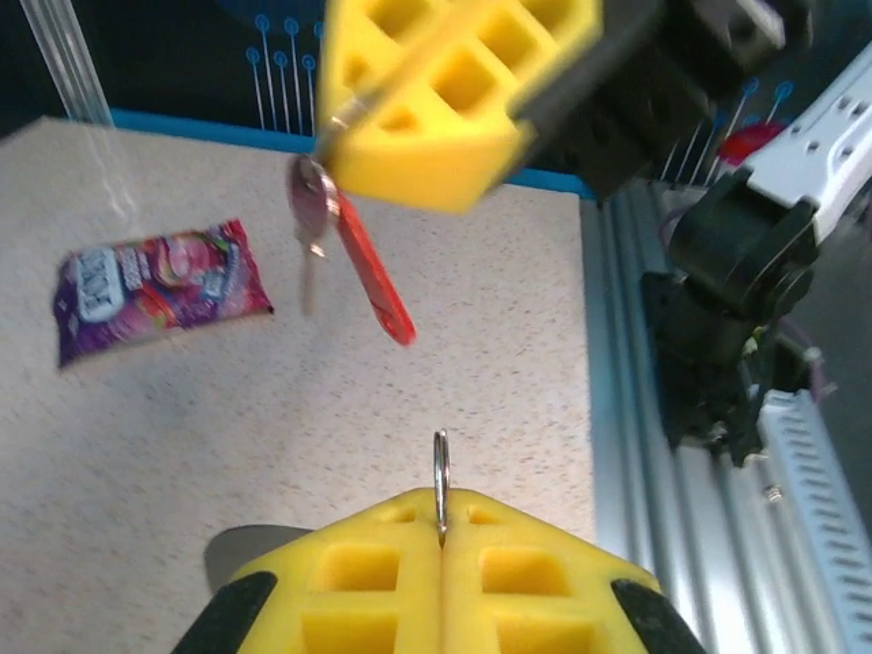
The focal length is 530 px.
**Along the line the hand is pointing, how far ahead of the fingertips does the red tag @ (371, 270) lie?**
approx. 0.035 m

**Along the line the hand is pointing, how far ahead of the fingertips does the silvery key @ (311, 220) lie?**
approx. 0.035 m

**Along the line the hand is pointing, how far ahead of the fingertips does the purple snack packet @ (157, 289) lie?**
approx. 0.319 m

**What's the lateral misalignment of the red tag @ (371, 270) relative to the jaws?**
0.015 m left

